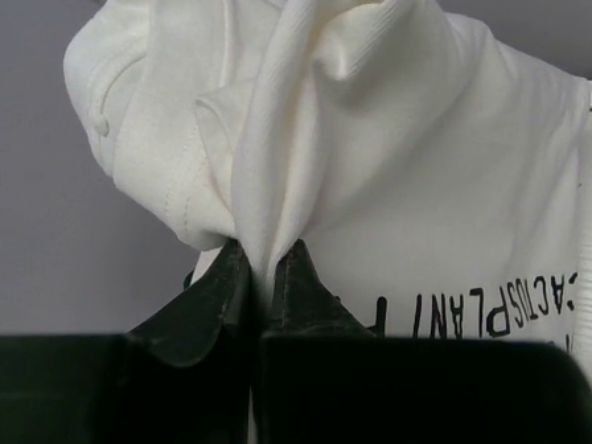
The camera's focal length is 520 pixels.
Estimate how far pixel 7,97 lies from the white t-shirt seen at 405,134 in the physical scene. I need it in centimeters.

~30.0cm

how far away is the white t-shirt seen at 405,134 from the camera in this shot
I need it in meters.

It's roughly 0.163m from the lens.

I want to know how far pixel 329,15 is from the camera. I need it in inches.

5.8in or so.

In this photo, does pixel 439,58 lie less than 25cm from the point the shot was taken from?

yes

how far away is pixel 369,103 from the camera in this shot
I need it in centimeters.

Roughly 15.5cm from the viewpoint.

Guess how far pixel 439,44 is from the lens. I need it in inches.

Its depth is about 6.3in.

